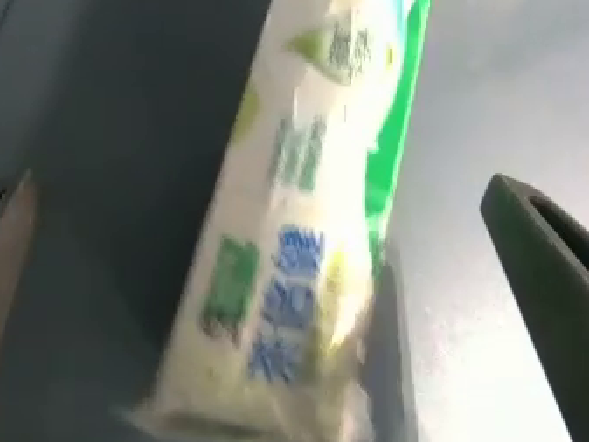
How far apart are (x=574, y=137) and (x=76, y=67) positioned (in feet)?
0.478

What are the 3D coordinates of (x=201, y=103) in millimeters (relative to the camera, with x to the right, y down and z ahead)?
(-28, -35, 171)

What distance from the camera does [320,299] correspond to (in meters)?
0.111

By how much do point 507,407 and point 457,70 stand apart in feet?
0.309

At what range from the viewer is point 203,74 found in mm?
173

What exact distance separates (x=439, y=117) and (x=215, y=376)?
0.103 meters

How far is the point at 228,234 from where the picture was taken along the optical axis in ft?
0.372

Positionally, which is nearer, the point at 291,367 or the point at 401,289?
the point at 291,367

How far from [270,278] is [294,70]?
4.5 centimetres

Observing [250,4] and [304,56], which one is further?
[250,4]

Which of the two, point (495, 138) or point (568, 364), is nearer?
point (568, 364)

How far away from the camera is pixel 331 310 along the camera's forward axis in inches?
4.37

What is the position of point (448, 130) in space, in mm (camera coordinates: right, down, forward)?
(43, -26, 169)

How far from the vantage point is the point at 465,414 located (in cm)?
15.0

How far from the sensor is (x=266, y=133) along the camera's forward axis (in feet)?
0.390

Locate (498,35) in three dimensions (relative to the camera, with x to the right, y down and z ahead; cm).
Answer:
(6.0, -5.5, 17.9)

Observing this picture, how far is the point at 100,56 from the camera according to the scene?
169mm

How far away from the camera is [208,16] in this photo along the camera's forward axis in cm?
17.8

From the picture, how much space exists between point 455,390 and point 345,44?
0.090 m

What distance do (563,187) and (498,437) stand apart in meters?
0.069

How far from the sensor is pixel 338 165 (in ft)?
0.385
